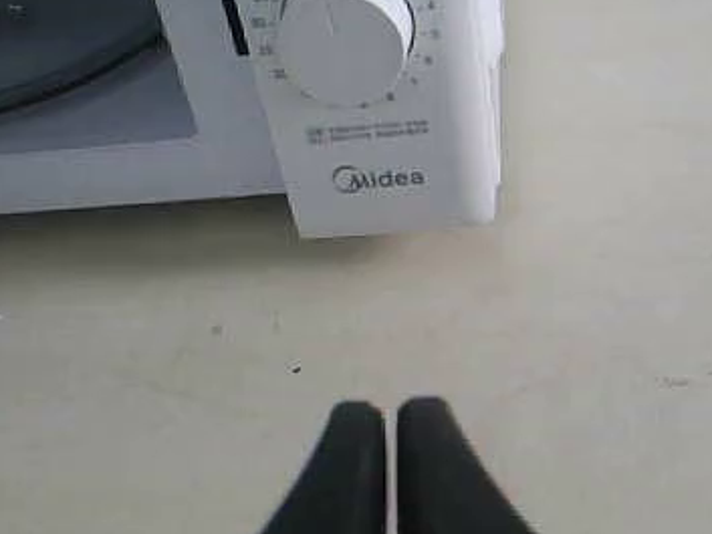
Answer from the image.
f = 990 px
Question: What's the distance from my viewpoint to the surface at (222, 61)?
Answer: 37.2 cm

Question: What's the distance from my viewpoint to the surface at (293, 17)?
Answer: 33.0 cm

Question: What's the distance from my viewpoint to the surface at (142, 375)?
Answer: 37.8 cm

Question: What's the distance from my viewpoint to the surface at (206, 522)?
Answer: 32.2 cm

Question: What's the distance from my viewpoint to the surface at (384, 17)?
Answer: 32.4 cm

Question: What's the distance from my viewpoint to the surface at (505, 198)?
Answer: 42.7 cm

